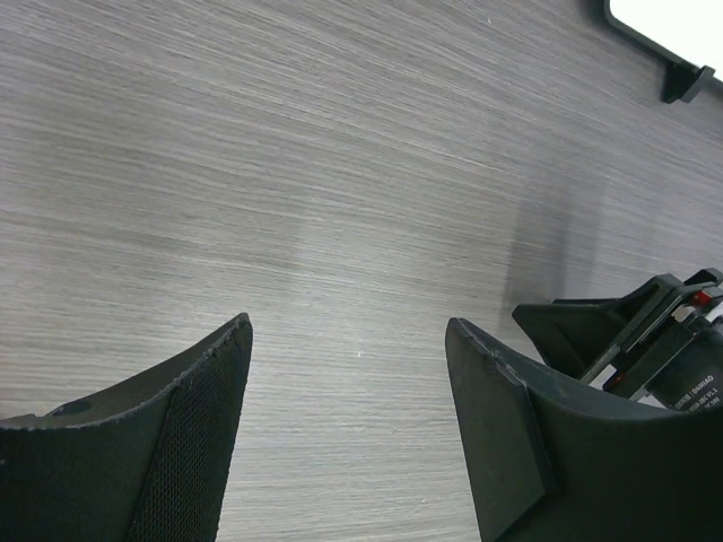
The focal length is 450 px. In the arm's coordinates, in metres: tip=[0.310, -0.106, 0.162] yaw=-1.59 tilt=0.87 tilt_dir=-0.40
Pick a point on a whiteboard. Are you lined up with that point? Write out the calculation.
Whiteboard: pixel (684, 28)
Going straight down, the gripper lands at: (262, 283)
Error right in the image ≈ 0.338 m
Error up in the image ≈ 0.199 m
Image right, in the arm's axes = (cos(yaw), sin(yaw)) = (cos(-1.59), sin(-1.59)) = (-0.019, -1.000)
Image up, in the arm's axes = (-sin(yaw), cos(yaw)) = (1.000, -0.019)
Move = error right × image right + error up × image up = 0.338 × (-0.019, -1.000) + 0.199 × (1.000, -0.019) = (0.193, -0.342) m
New position = tip + move = (0.310, -0.106) + (0.193, -0.342) = (0.503, -0.448) m
Length of the move = √(0.193² + (-0.342)²) = 0.393 m
Lined up (within 0.02 m)? 0.393 ≥ 0.02, so no
